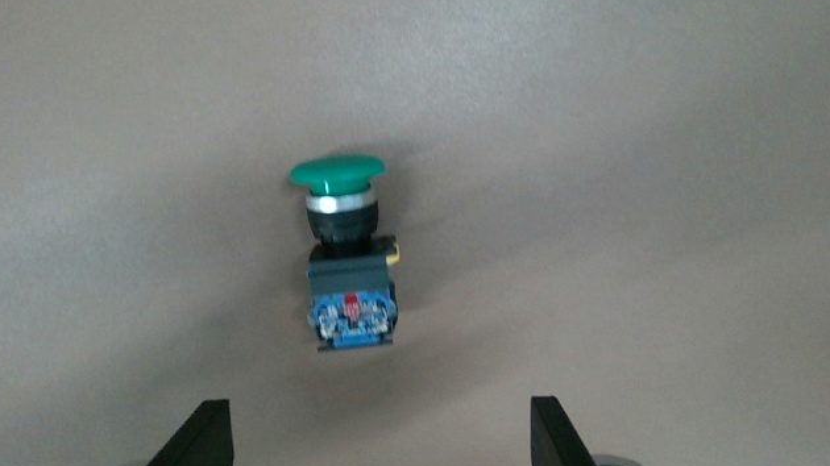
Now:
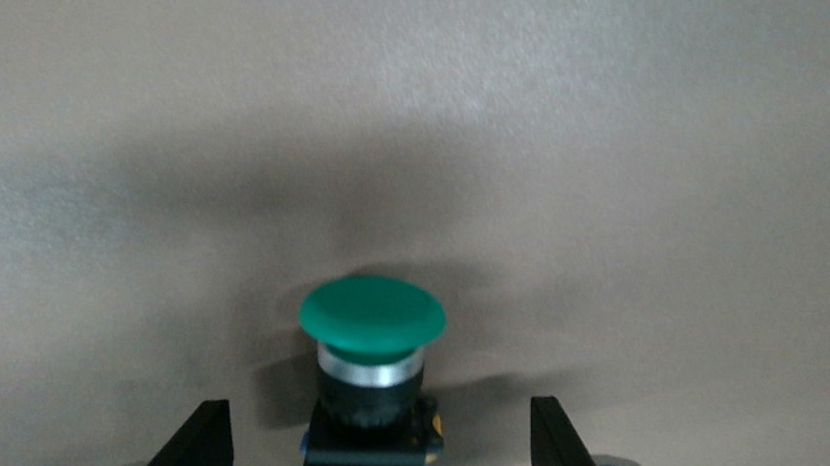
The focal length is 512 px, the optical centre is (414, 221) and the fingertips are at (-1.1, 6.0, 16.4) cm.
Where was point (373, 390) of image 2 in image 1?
[343, 213]
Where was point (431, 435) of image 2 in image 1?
[390, 248]
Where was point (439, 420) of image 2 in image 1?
[397, 245]
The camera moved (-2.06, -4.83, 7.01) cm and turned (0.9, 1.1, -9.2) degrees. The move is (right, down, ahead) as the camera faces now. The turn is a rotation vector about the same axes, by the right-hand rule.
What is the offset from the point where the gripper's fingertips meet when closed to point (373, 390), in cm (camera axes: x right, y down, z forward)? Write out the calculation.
Same point in image 1: (343, 213)
Lens distortion: small
Without the rotation = (343, 213) rotated by (-0.9, -1.1, 9.2) degrees = (335, 209)
Shift in y = 209 − 390 = -181 px
Pixels from centre = 209 − 221 = -12 px
Depth = (focal length × move down − pixels from centre × move ahead) / shift = (512 × (-4.83) − (-12) × 7.01) / (-181) = (-2472.96 − (-84.12)) / (-181) = -2388.84 / (-181) = 13.2 cm
Right of the camera = (x − centre x) × depth / focal length = (373 − 414) × 13.2 / 512 = -1.1 cm
Down from the camera = (y − centre y) × depth / focal length = (390 − 221) × 13.2 / 512 = 4.4 cm
Offset = (right, down, depth) − fingertips = (-1.1, 4.4, 13.2) − (-1.1, 6.0, 16.4) = (0.0, -1.6, -3.2) cm
Between the fingers? no
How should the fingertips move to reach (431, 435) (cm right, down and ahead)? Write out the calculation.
Same point in image 1: (390, 248)
Lens distortion: small
Without the rotation = (390, 248) rotated by (-0.9, -1.1, 9.2) degrees = (375, 251)
Shift in y = 251 − 435 = -184 px
Pixels from centre = 251 − 221 = 30 px
Depth = (focal length × move down − pixels from centre × move ahead) / shift = (512 × (-4.83) − 30 × 7.01) / (-184) = (-2472.96 − 210.3) / (-184) = -2683.26 / (-184) = 14.6 cm
Right of the camera = (x − centre x) × depth / focal length = (431 − 414) × 14.6 / 512 = 0.5 cm
Down from the camera = (y − centre y) × depth / focal length = (435 − 221) × 14.6 / 512 = 6.1 cm
Offset = (right, down, depth) − fingertips = (0.5, 6.1, 14.6) − (-1.1, 6.0, 16.4) = (1.6, 0.1, -1.8) cm
Between the fingers? yes
